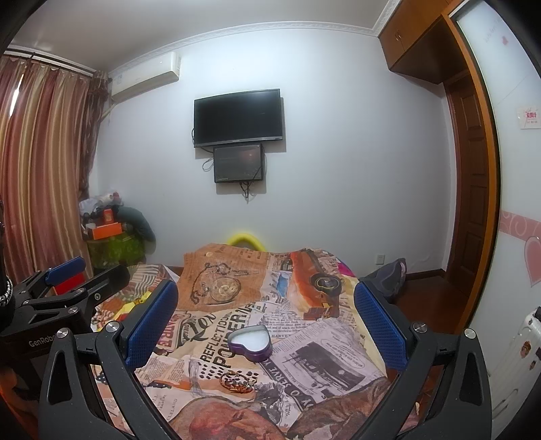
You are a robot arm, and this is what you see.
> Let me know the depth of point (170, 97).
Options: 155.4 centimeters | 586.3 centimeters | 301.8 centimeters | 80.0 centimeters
155.4 centimeters
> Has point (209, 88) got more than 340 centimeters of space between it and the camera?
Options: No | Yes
No
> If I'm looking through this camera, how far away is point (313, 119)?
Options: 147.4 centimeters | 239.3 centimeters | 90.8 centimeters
147.4 centimeters
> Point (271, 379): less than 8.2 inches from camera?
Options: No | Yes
No
